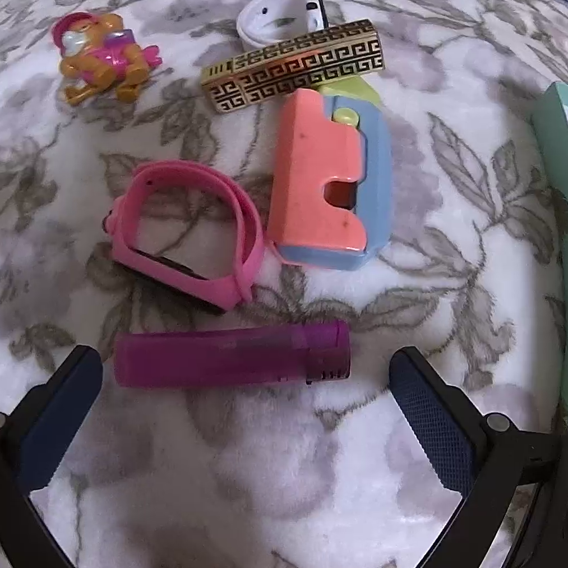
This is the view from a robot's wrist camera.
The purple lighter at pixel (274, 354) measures 18 mm across.
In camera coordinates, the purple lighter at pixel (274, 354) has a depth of 105 mm.
